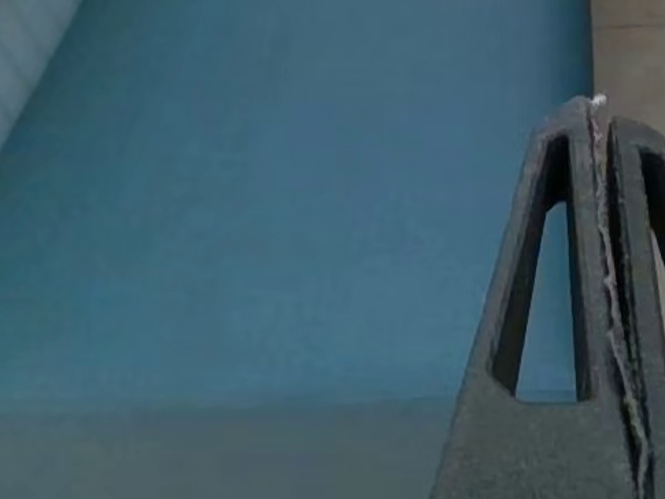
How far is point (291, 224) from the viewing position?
2.297ft

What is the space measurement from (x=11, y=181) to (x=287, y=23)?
0.891ft

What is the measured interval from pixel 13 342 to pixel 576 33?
513 mm

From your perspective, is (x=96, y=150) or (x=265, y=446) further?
(x=96, y=150)

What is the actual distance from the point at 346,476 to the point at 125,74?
0.414 meters

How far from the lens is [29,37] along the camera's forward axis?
88.3 cm

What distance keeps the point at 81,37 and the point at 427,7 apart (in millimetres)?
338

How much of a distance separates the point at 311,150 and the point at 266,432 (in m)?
0.227

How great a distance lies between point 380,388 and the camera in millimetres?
603

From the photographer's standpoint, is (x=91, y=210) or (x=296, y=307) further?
(x=91, y=210)

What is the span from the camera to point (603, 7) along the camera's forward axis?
1.441 meters

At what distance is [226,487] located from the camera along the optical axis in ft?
2.494

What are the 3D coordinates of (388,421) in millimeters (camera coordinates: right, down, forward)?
(41, 115, 621)

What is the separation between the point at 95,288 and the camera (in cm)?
71.1

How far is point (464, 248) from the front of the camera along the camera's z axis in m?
0.649

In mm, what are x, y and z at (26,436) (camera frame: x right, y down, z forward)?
(-208, 129, 694)

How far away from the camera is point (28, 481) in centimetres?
78.6

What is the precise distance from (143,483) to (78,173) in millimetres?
256

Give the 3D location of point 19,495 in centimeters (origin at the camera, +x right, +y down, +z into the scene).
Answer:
(-24.8, 19.9, 81.6)

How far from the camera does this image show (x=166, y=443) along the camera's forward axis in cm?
68.2
